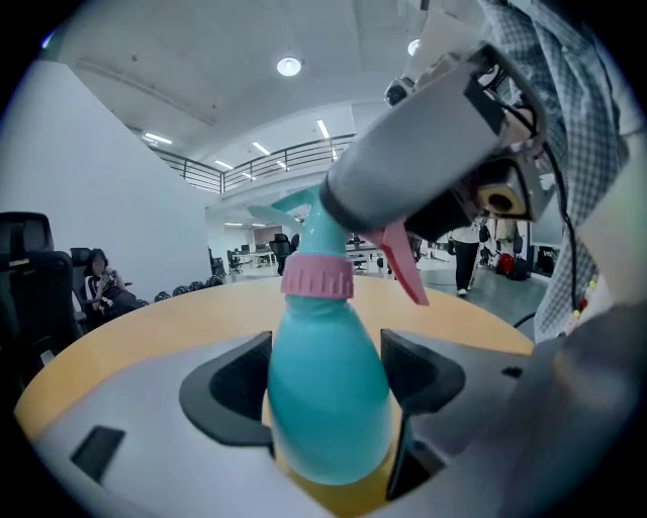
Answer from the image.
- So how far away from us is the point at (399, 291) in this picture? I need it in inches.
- Approximately 16.5 inches.
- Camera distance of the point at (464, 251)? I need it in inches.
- It's about 54.6 inches away.
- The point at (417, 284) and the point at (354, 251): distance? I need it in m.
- It comes to 1.789 metres.
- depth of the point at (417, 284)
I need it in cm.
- Close to 8.4 centimetres.
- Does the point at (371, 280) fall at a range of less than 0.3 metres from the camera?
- no
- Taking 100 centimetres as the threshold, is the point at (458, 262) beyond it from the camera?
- yes
